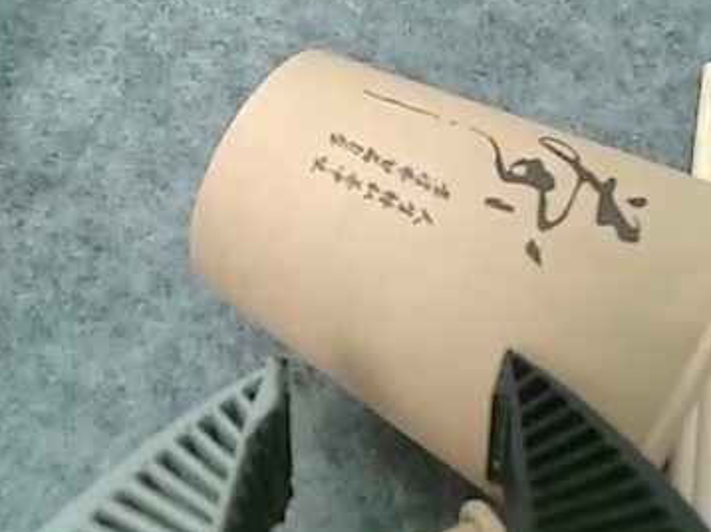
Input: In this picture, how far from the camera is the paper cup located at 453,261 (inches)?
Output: About 5.5 in.
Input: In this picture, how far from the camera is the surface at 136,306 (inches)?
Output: About 8.0 in.
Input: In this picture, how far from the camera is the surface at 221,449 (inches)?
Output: About 4.3 in.
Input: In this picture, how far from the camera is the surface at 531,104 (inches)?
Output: About 8.9 in.
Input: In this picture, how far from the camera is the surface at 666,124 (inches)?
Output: About 8.9 in.
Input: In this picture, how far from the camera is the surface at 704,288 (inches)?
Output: About 4.9 in.
